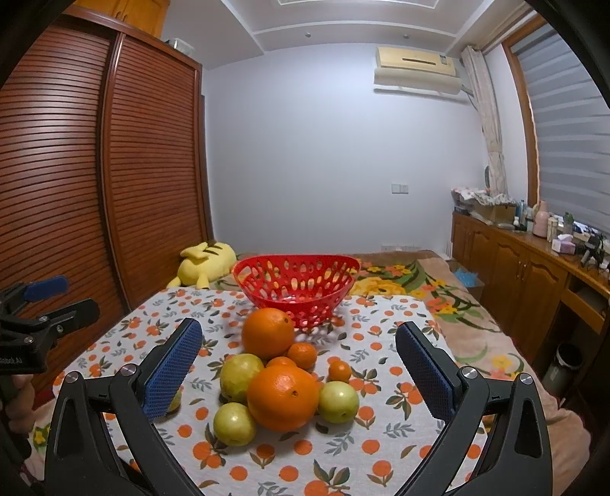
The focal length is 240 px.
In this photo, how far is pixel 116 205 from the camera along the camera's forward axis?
72.9cm

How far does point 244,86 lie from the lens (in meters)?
1.96

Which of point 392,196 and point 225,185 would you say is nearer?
point 392,196

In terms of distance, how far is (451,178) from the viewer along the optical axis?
188.2 centimetres

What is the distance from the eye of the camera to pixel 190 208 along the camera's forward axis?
1268mm

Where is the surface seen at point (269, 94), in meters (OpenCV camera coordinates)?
(-0.296, -1.583, 1.954)

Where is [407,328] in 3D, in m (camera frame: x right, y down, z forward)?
(0.053, 0.037, 0.102)

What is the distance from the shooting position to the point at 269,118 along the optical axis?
2038mm

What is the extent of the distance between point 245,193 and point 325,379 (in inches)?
88.40

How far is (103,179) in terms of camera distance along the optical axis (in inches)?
25.30

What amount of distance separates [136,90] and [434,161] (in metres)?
2.38

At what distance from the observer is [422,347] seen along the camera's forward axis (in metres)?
0.09

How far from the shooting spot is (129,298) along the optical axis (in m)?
0.80

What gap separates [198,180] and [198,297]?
101.4 cm

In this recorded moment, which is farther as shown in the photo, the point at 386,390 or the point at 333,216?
the point at 333,216

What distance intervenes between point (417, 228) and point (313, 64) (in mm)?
1944

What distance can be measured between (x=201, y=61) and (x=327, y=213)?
2.24 meters

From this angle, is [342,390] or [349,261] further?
[349,261]

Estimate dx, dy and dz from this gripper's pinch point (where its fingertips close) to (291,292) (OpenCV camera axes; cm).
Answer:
(-2.0, 5.7, 41.9)

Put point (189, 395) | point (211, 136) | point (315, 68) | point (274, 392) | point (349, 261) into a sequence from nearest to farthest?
point (274, 392)
point (189, 395)
point (349, 261)
point (315, 68)
point (211, 136)

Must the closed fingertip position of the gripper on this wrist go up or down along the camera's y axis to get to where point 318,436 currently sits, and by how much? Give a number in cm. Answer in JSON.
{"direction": "down", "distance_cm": 17.6}

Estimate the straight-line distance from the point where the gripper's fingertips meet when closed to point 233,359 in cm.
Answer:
19.6

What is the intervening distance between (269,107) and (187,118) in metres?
1.14

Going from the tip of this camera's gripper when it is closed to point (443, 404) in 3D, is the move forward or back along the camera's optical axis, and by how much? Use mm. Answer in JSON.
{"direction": "back", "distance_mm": 70}

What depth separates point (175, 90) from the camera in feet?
3.12

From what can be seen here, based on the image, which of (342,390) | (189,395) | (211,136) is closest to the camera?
(342,390)

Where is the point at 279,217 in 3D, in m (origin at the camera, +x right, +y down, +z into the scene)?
(-0.194, -0.357, 2.337)
